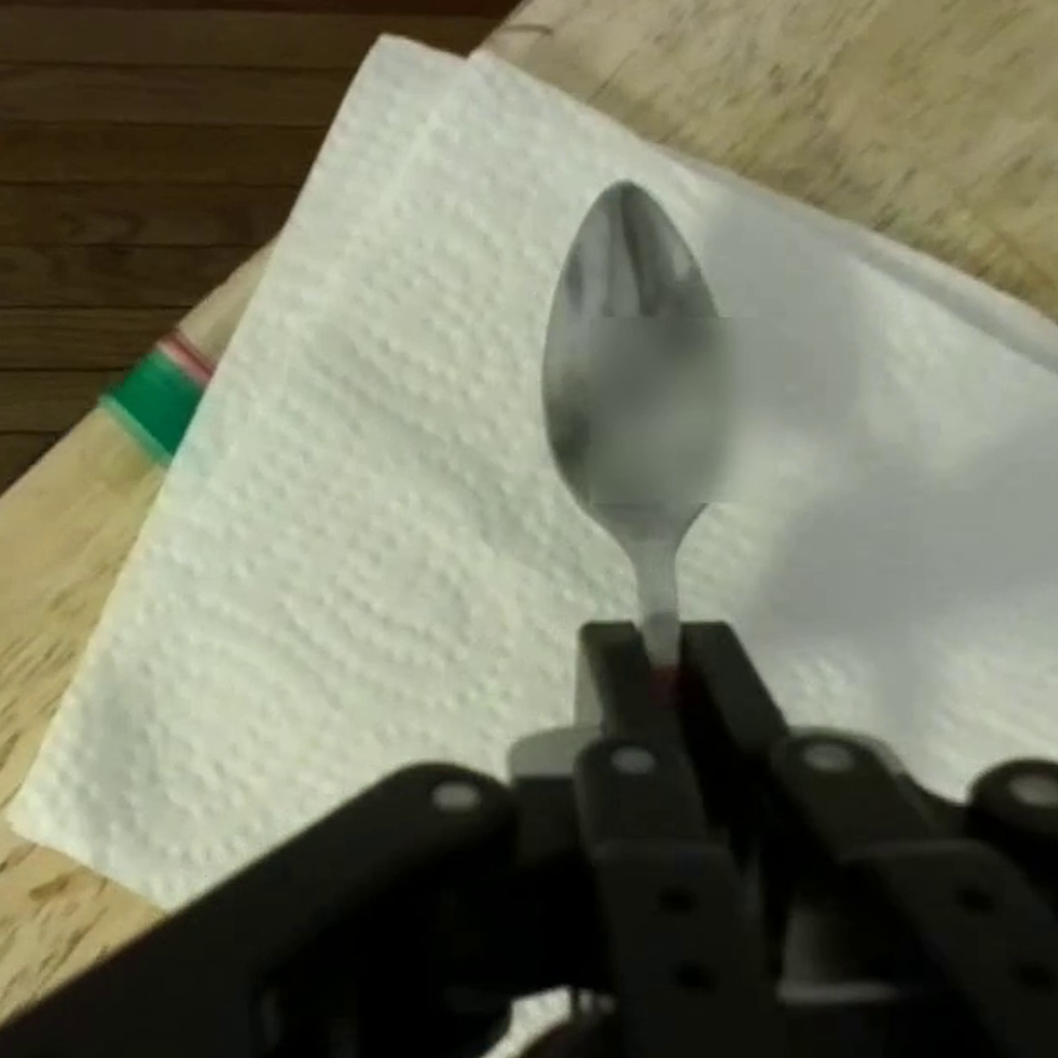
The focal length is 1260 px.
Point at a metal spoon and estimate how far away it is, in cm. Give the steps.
Pixel: (638, 402)
Edges: (547, 425), (729, 425)
Size in the image = 729 − 547 = 182 px
Actual size ≈ 2.5 cm
Distance = focal length × actual size / size in the image = 1260 × 2.5 / 182 = 17.3 cm
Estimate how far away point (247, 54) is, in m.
1.119
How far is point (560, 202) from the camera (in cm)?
20.7
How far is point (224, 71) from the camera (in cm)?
111.4
